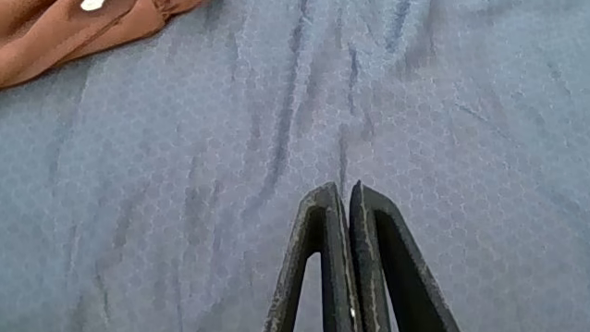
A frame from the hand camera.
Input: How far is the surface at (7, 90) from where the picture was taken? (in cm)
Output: about 34.8 cm
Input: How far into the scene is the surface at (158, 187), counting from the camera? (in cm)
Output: about 31.2 cm
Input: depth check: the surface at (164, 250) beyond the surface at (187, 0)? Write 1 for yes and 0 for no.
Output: 0
